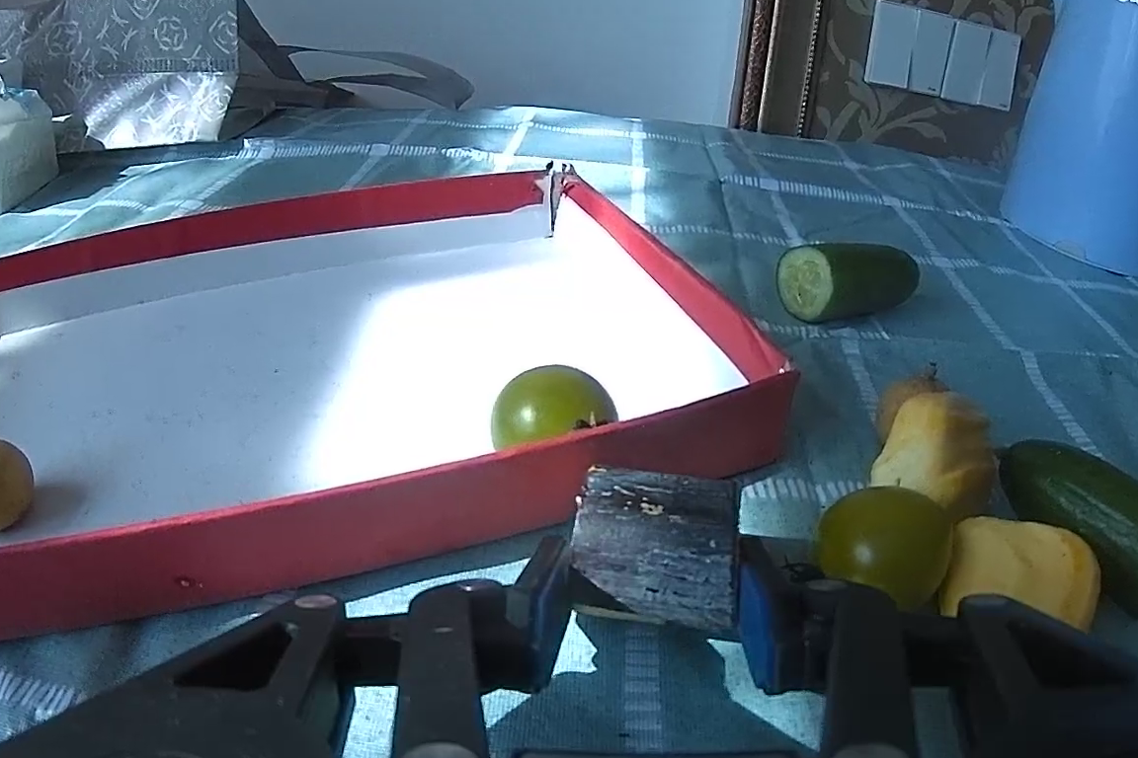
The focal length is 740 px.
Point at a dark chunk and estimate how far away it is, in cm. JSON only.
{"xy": [659, 545], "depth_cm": 14.1}
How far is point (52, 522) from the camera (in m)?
0.158
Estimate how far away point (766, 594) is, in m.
0.108
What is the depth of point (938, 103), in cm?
71.4
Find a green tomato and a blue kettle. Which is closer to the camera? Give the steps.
Green tomato: pixel (552, 406), depth ~ 19.3 cm
Blue kettle: pixel (1128, 116), depth ~ 42.3 cm
Compare the depths: 19.3 < 42.3
Answer: green tomato
